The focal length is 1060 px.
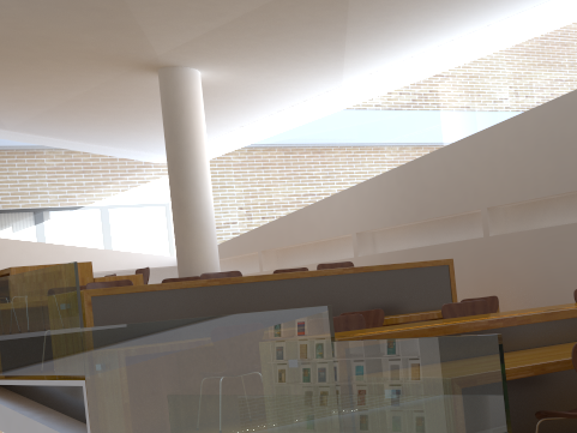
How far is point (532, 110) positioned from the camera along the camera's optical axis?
903 cm

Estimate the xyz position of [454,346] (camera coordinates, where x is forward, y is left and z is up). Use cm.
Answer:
(419, -66, -52)

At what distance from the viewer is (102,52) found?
414 inches

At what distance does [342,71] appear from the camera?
1096cm

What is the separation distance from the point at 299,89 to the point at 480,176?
9.38ft

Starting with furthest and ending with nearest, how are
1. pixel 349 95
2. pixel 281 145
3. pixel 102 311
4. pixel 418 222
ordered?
1. pixel 281 145
2. pixel 349 95
3. pixel 418 222
4. pixel 102 311

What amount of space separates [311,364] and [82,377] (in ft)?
9.37

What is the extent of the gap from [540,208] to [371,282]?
1.88 m

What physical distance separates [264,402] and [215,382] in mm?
486

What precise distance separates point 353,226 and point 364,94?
142cm

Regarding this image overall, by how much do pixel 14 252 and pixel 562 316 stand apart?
9925 mm

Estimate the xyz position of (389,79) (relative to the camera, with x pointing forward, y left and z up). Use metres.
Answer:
(11.04, -1.04, 1.41)

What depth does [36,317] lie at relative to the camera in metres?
7.87

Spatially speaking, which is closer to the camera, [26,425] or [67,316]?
[67,316]

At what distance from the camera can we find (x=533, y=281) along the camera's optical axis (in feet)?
29.8

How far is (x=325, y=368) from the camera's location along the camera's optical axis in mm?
4934

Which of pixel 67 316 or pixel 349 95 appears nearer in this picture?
pixel 67 316

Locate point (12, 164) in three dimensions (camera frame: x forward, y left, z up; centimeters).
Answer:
(1455, 366, 67)

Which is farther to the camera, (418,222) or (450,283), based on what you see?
(418,222)

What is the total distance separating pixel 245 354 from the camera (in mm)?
5519

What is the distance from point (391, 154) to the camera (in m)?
11.1

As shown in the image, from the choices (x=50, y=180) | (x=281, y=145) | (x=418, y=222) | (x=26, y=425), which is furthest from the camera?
(x=50, y=180)

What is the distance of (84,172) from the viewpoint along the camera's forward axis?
591 inches
